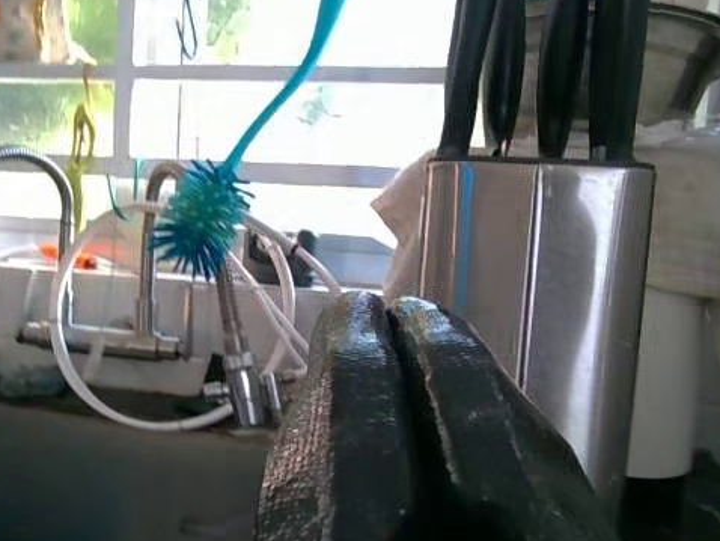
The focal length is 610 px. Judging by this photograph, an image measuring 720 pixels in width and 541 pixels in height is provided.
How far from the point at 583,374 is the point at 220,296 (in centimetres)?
26.4

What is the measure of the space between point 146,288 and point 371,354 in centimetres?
56.3

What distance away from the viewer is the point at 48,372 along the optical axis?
611 mm

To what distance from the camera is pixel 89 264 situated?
2.119 ft

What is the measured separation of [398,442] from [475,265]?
24.7cm

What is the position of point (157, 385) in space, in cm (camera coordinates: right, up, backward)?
(-21.5, -12.1, -61.9)

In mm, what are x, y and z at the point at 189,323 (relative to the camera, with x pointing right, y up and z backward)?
(-177, -54, -608)

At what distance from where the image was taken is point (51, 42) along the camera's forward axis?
2.151ft

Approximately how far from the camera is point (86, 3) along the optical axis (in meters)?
0.658

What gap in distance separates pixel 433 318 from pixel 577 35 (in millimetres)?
288

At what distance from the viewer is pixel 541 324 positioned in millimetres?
293

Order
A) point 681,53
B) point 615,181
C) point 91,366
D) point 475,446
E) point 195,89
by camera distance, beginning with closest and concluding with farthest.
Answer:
1. point 475,446
2. point 615,181
3. point 681,53
4. point 91,366
5. point 195,89

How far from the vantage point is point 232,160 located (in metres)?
0.465

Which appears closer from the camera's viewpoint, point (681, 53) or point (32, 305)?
point (681, 53)

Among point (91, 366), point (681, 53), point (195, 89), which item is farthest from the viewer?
point (195, 89)

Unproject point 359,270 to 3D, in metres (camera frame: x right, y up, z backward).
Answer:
(-0.002, 0.000, -0.669)

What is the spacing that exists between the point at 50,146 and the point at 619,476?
2.132 feet

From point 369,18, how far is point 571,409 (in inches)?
18.43

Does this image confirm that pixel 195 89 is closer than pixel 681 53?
No

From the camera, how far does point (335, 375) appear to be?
6.8cm

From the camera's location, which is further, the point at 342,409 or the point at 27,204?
the point at 27,204

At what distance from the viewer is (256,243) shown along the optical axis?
66.4 centimetres

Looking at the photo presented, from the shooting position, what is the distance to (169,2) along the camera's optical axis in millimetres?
644
